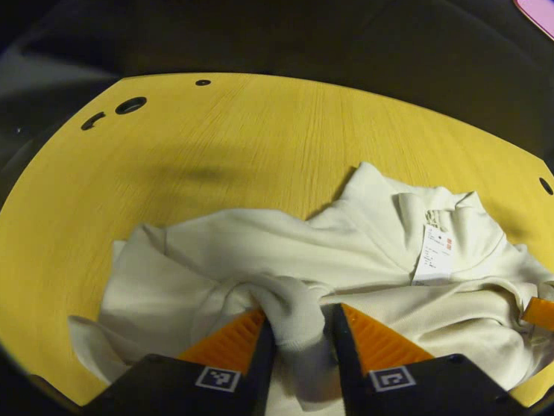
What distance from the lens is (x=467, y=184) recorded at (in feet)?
0.764

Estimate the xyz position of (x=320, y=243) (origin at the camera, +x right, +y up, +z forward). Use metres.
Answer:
(0.031, -0.028, 0.166)

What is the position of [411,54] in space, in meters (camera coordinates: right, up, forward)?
(0.189, 0.259, 0.240)

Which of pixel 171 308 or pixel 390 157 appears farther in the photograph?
pixel 390 157

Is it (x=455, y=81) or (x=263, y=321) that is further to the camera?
(x=455, y=81)

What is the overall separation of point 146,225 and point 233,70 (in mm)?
344

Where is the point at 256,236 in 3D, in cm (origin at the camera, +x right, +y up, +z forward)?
(-1.5, -2.3, 16.7)

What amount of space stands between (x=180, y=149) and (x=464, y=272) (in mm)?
317

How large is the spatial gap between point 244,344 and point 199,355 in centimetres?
2.2

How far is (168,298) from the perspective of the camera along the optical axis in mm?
130

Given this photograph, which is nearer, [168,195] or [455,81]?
[168,195]

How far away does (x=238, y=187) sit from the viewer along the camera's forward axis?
216 mm

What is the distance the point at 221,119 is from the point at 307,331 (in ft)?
0.902

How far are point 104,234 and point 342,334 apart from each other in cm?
21.4

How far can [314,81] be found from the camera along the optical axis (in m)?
0.354

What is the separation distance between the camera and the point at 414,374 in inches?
1.96

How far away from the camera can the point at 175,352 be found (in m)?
0.111

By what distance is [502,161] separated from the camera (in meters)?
0.276

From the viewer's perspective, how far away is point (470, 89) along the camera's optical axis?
0.838ft

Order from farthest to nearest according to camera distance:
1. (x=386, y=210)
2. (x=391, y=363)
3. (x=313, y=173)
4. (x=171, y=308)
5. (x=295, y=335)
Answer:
(x=313, y=173), (x=386, y=210), (x=171, y=308), (x=295, y=335), (x=391, y=363)

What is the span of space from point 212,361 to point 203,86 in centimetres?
40.3

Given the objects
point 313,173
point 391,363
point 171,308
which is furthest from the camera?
point 313,173

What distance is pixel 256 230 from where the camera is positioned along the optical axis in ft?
0.556
